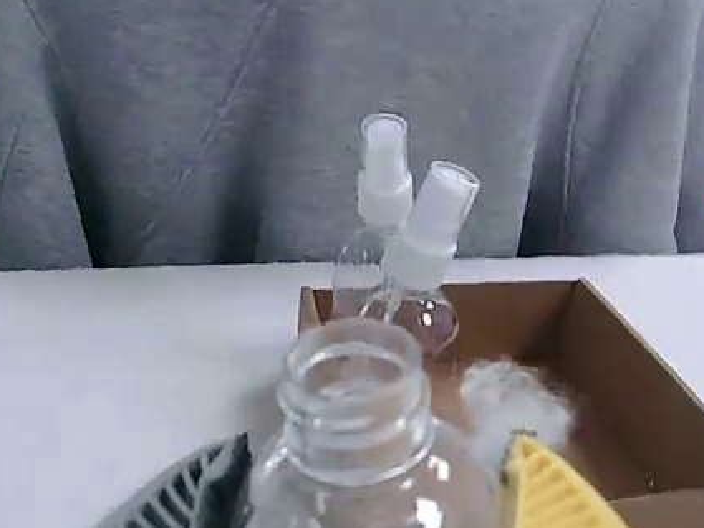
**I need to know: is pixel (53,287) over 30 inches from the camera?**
No

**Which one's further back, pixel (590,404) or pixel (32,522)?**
From the camera's viewpoint, the farther of pixel (590,404) and pixel (32,522) is pixel (590,404).

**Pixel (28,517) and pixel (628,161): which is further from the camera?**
Of the pair pixel (28,517) and pixel (628,161), the one farther out is pixel (628,161).

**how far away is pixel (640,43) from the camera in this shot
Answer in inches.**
The depth at pixel (640,43) is 19.5 inches.

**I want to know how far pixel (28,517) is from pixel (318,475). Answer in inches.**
Between pixel (28,517) and pixel (318,475), the distance is 9.1 inches.

